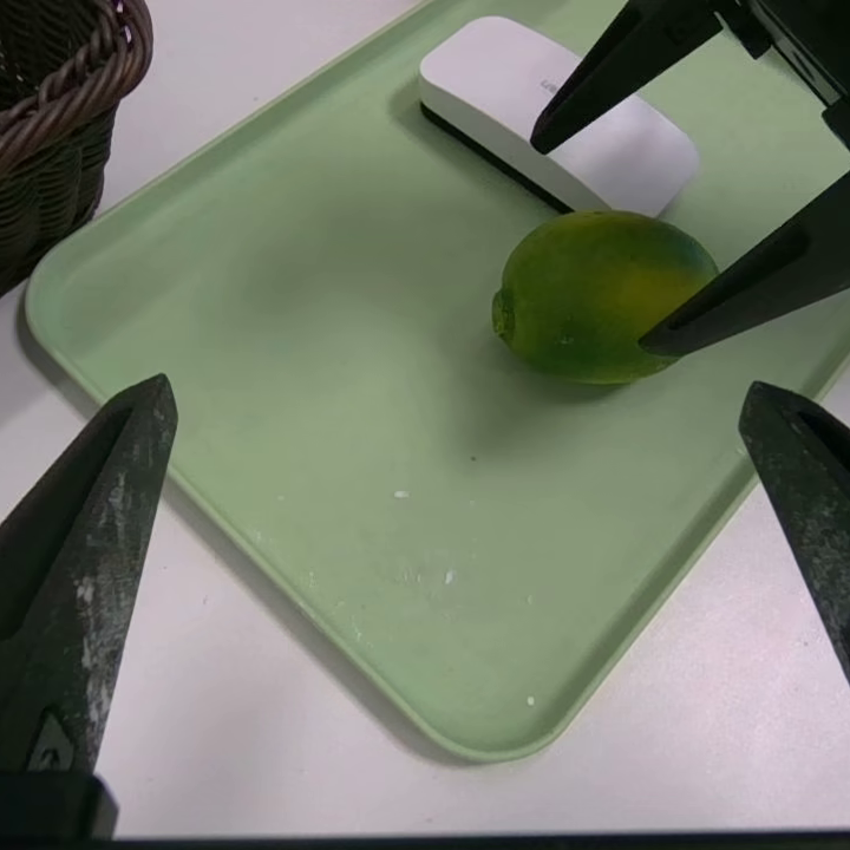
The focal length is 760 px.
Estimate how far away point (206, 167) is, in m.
0.34
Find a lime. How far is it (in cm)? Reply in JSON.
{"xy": [606, 269], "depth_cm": 26.2}
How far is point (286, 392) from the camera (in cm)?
30.3
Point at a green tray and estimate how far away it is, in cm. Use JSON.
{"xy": [475, 505], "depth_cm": 29.0}
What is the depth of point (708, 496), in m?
0.30
